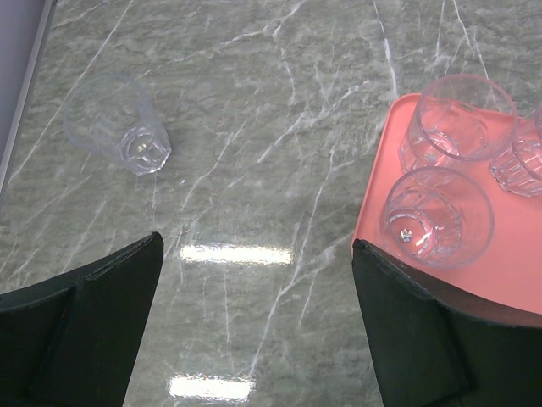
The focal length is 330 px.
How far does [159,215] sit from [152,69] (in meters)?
0.199

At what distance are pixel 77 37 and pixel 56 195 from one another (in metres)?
0.231

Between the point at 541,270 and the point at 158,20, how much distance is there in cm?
54.5

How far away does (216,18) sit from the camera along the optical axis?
44.6cm

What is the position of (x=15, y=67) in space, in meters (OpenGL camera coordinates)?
(-0.363, 0.197, -0.468)

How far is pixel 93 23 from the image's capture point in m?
0.462

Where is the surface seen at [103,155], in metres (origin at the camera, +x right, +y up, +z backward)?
(-0.203, 0.061, -0.403)

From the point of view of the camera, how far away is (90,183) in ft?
1.297

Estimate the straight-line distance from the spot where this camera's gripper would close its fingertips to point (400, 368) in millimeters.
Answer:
76

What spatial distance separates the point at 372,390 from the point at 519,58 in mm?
414

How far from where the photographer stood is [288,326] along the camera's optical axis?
334 mm

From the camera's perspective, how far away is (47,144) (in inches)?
16.35

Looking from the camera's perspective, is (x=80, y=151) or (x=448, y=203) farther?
(x=80, y=151)

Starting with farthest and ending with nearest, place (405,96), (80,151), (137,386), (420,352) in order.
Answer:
(80,151), (405,96), (137,386), (420,352)

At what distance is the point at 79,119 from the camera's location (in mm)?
418

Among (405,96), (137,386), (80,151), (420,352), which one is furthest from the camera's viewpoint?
(80,151)

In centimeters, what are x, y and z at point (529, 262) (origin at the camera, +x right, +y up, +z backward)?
(26.1, -5.7, -32.9)

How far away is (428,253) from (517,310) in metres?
0.289

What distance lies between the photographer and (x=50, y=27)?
1.540 feet

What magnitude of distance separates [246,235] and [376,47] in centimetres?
28.5

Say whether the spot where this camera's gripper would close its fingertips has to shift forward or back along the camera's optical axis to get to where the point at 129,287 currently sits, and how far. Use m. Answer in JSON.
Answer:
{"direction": "back", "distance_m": 0.033}

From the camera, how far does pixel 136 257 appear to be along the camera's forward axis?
0.401ft

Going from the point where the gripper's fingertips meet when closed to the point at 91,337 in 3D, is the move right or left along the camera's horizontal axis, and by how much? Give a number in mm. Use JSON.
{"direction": "left", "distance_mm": 44}

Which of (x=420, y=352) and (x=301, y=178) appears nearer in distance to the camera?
(x=420, y=352)

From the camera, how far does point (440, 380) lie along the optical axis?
72mm

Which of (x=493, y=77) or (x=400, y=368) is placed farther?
(x=493, y=77)

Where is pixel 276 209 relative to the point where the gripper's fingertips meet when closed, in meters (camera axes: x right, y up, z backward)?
(0.013, 0.013, -0.219)
